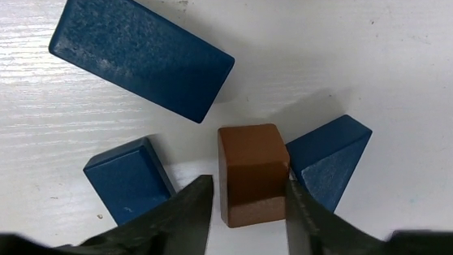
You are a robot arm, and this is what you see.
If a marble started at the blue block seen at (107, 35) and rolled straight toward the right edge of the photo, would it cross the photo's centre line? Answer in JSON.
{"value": "yes"}

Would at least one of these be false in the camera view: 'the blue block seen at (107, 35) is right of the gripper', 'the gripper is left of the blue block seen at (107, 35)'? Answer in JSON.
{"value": "yes"}

